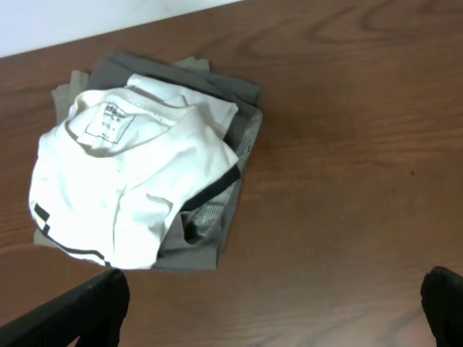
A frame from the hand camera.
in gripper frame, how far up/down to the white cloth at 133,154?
In the gripper's own frame, the vertical correction needed to align with the white cloth at 133,154 is 5.2 centimeters down.
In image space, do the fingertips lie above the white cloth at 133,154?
No.
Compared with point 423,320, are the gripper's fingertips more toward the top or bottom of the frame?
The gripper's fingertips are nearer the top of the frame than point 423,320.
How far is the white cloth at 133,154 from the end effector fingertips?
The distance from the fingertips to the white cloth at 133,154 is 27.4 centimeters.
